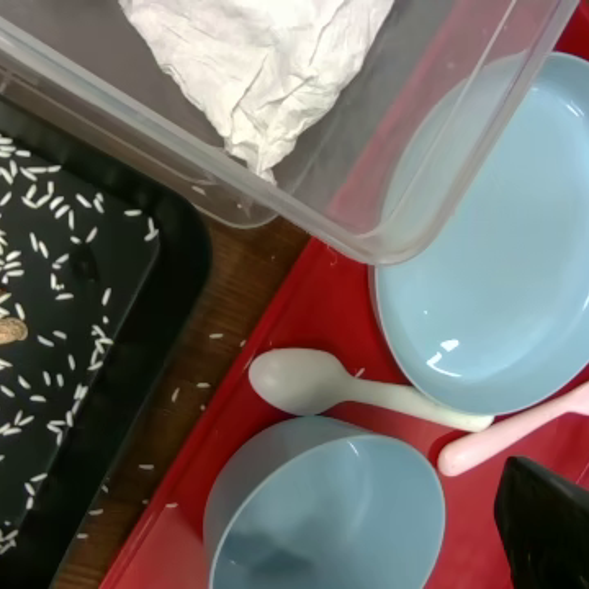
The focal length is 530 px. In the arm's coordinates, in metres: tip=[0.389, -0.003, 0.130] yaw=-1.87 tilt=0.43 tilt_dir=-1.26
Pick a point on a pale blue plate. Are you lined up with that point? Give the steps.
Pale blue plate: at (501, 305)
Going straight down, the gripper lands at: (123, 309)
Error right in the picture ≈ 0.208 m
Error up in the picture ≈ -0.013 m
Picture right, in the arm's axes = (cos(yaw), sin(yaw)) = (cos(-1.87), sin(-1.87)) = (-0.295, -0.956)
Picture up, in the arm's axes = (-sin(yaw), cos(yaw)) = (0.956, -0.295)
Move = error right × picture right + error up × picture up = 0.208 × (-0.295, -0.956) + (-0.013) × (0.956, -0.295) = (-0.074, -0.195) m
Goal = tip + move = (0.389, -0.003) + (-0.074, -0.195) = (0.315, -0.198) m
Distance to move = √((-0.074)² + (-0.195)²) = 0.209 m
Lined up (within 0.02 m)? 0.209 ≥ 0.02, so no
